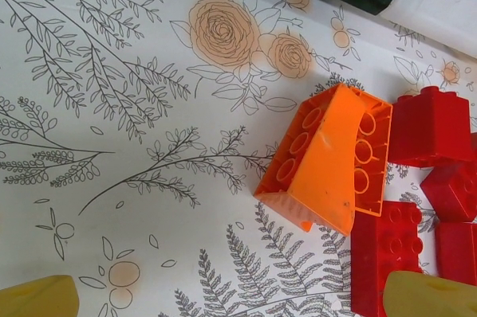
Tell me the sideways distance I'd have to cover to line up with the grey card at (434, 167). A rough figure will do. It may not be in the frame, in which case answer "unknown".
unknown

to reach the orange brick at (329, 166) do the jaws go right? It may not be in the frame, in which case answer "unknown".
yes

